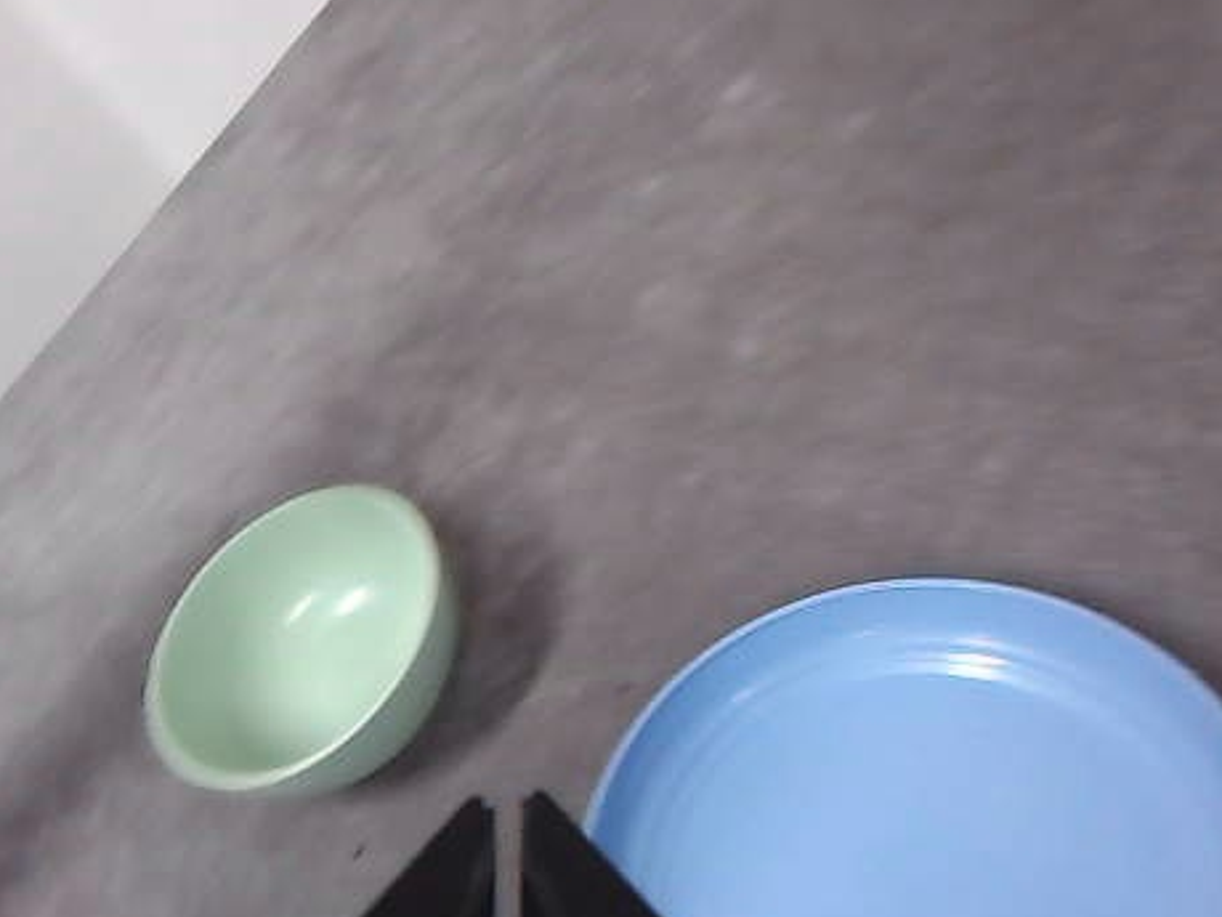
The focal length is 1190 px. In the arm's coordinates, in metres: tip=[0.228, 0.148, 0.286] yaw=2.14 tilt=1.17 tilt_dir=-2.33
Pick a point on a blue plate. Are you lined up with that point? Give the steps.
Blue plate: pixel (949, 819)
Where the gripper would land, going straight down: below the image
Offset right in the image ≈ 0.014 m
Offset up in the image ≈ 0.124 m
Image right, in the arm's axes = (cos(yaw), sin(yaw)) = (cos(2.14), sin(2.14)) = (-0.539, 0.842)
Image up, in the arm's axes = (-sin(yaw), cos(yaw)) = (-0.842, -0.539)
Move = offset right × image right + offset up × image up = 0.014 × (-0.539, 0.842) + 0.124 × (-0.842, -0.539) = (-0.112, -0.055) m
Target = tip + move = (0.228, 0.148) + (-0.112, -0.055) = (0.116, 0.093) m
Distance to move = √((-0.112)² + (-0.055)²) = 0.125 m
Lined up (within 0.02 m)? 0.125 ≥ 0.02, so no
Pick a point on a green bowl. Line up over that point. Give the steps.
Green bowl: pixel (301, 660)
Where the gripper would land, going straight down: below the image
Offset right in the image ≈ -0.231 m
Offset up in the image ≈ 0.259 m
Image right, in the arm's axes = (cos(yaw), sin(yaw)) = (cos(2.14), sin(2.14)) = (-0.539, 0.842)
Image up, in the arm's axes = (-sin(yaw), cos(yaw)) = (-0.842, -0.539)
Move = offset right × image right + offset up × image up = -0.231 × (-0.539, 0.842) + 0.259 × (-0.842, -0.539) = (-0.094, -0.334) m
Target = tip + move = (0.228, 0.148) + (-0.094, -0.334) = (0.134, -0.186) m
Distance to move = √((-0.094)² + (-0.334)²) = 0.347 m
Lined up to begin with (within 0.02 m)? 0.347 ≥ 0.02, so no
